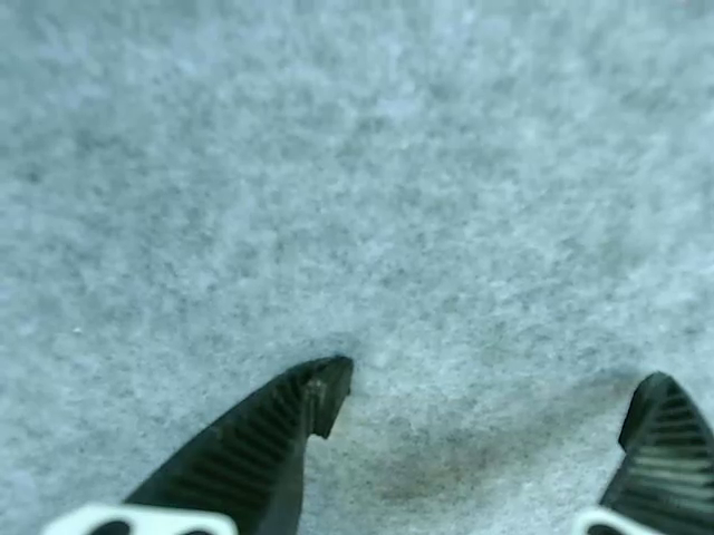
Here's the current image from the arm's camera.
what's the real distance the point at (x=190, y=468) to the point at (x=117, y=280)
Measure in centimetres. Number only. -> 3.5
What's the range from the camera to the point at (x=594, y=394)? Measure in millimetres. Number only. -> 117
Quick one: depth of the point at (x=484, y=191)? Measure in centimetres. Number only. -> 8.1
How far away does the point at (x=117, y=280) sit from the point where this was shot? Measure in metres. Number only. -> 0.091
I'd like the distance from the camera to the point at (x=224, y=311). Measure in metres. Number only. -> 0.096
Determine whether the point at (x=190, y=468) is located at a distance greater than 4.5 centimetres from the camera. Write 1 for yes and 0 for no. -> 1
